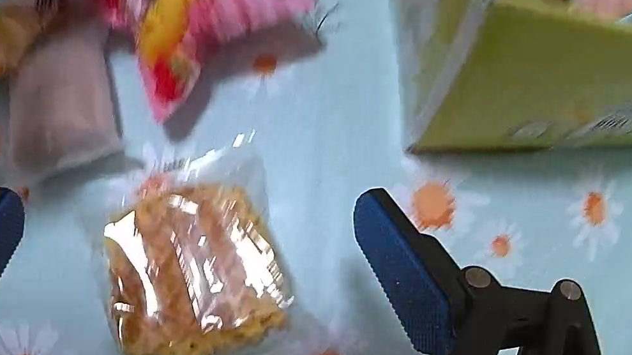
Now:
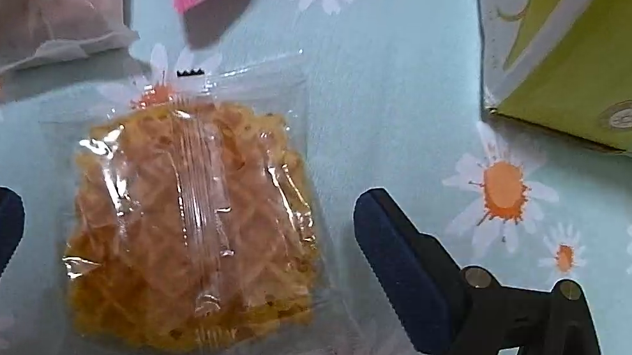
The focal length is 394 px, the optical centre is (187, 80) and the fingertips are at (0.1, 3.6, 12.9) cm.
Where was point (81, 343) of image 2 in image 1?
out of view
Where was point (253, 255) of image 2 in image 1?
[236, 285]
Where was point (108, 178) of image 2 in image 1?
[129, 251]
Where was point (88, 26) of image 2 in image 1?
[92, 141]
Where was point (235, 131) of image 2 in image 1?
[212, 204]
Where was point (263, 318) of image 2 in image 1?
[251, 326]
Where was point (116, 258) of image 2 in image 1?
[145, 303]
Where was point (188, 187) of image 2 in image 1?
[185, 248]
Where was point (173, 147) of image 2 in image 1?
[170, 224]
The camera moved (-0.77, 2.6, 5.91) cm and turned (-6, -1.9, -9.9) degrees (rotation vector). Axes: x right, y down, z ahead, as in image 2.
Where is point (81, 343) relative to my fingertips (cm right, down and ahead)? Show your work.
In image 1: out of view, so can't triangulate
Depth by eye ≈ 12.1 cm
Right of the camera ≈ -4.0 cm
Down from the camera ≈ 9.9 cm
From the fingertips = (right, down, depth) - fingertips = (-4.0, 9.9, 12.1) - (0.1, 3.6, 12.9) = (-4.1, 6.3, -0.8) cm
Would the fingertips close on that exact spot? no
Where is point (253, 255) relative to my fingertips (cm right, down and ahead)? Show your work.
In image 1: (236, 285)
Lens distortion: large, but it mostly cancels out here
Without the rotation = (236, 285) rotated by (6, 1.9, 9.9) degrees = (216, 242)
Shift in x = 216 - 253 = -37 px
Pixels from centre = 216 - 187 = 29 px
Depth = (focal length × move right - pixels from centre × move ahead) / shift = (394 × (-0.77) - 29 × 5.91) / (-37) = (-303.38 - 171.39) / (-37) = -474.77 / (-37) = 12.8 cm
Right of the camera ≈ 2.3 cm
Down from the camera ≈ 6.2 cm
From the fingertips = (right, down, depth) - fingertips = (2.3, 6.2, 12.8) - (0.1, 3.6, 12.9) = (2.2, 2.6, -0.1) cm
Would the fingertips close on that exact spot? no
